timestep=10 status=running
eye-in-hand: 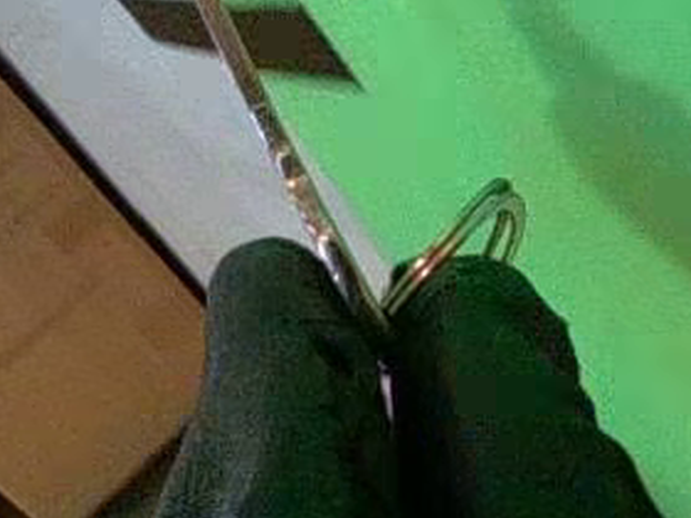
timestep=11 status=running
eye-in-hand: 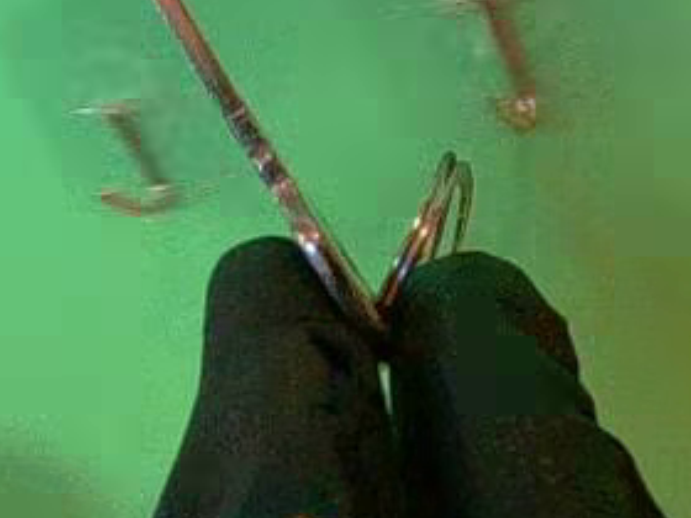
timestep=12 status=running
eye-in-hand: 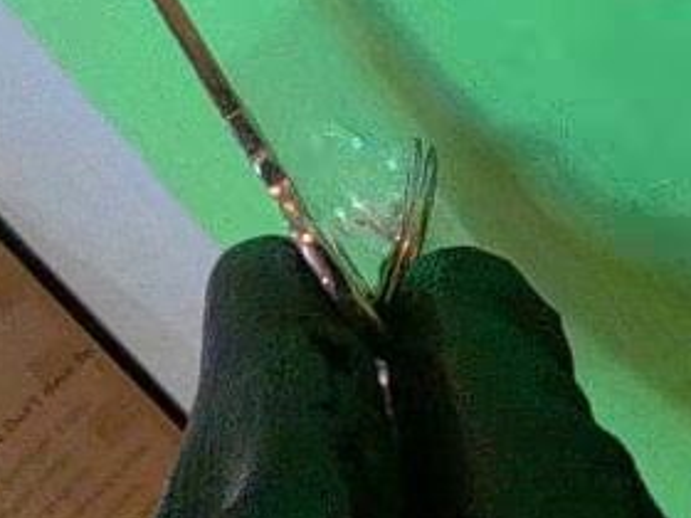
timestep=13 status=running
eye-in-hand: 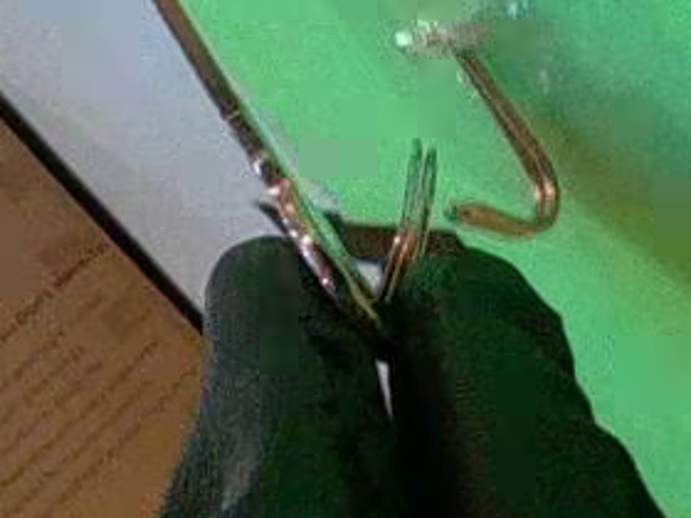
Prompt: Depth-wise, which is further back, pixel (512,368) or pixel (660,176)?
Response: pixel (660,176)

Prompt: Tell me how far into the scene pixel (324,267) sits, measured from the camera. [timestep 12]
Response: 4 in

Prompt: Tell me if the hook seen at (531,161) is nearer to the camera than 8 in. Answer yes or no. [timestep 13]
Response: yes

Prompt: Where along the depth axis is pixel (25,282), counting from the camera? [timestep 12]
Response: 22 in

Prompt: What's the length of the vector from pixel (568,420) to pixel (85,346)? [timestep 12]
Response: 21 in

